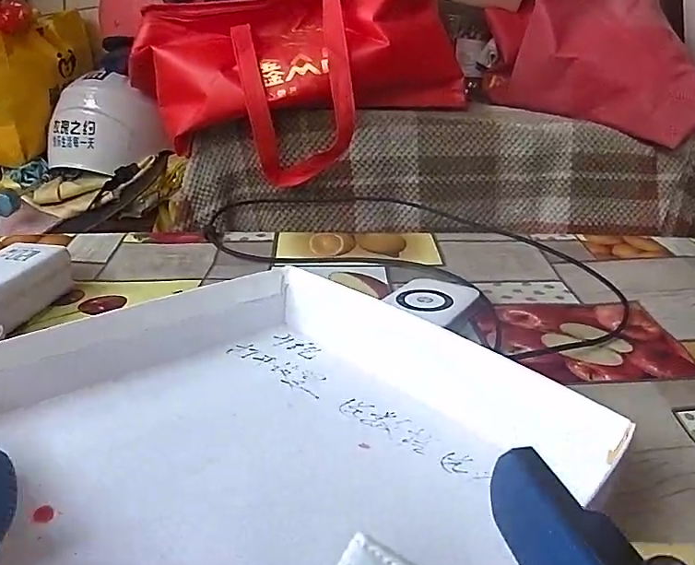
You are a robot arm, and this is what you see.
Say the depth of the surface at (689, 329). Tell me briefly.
The surface at (689, 329) appears at a camera distance of 39.6 centimetres.

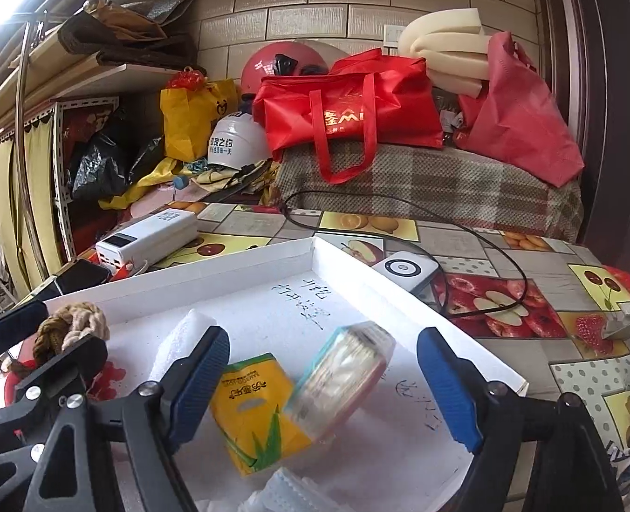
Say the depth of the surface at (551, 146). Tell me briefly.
The surface at (551, 146) appears at a camera distance of 40.2 centimetres.

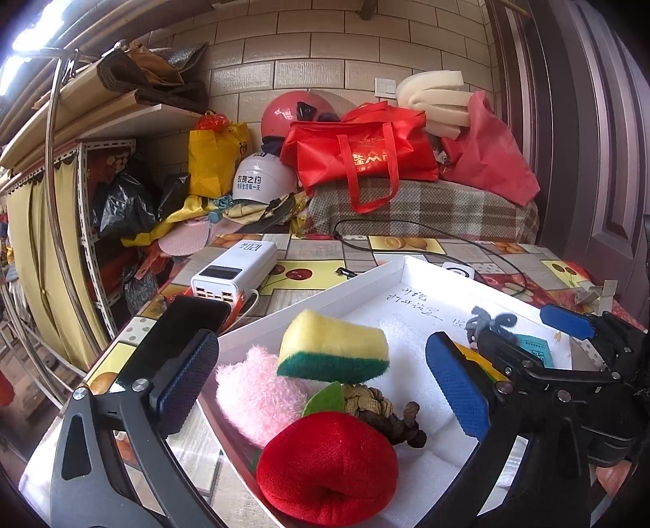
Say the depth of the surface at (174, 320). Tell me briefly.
The surface at (174, 320) appears at a camera distance of 21.9 centimetres.

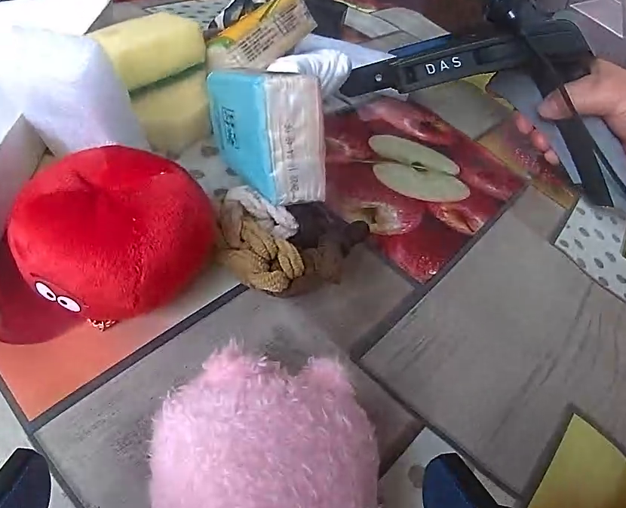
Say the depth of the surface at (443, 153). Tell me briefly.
The surface at (443, 153) appears at a camera distance of 29.2 centimetres.

